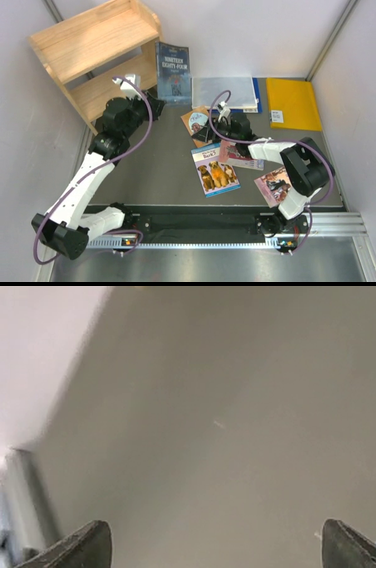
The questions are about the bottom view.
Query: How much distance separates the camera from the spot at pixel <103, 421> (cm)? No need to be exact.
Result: 53cm.
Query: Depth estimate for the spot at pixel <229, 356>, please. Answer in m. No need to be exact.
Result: 0.38m.
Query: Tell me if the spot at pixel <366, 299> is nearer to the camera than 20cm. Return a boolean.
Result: False
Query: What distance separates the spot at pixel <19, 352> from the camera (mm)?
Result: 691mm.
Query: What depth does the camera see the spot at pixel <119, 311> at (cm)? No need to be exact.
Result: 57cm.
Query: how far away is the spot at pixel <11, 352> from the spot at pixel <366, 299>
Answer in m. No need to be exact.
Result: 0.53m.
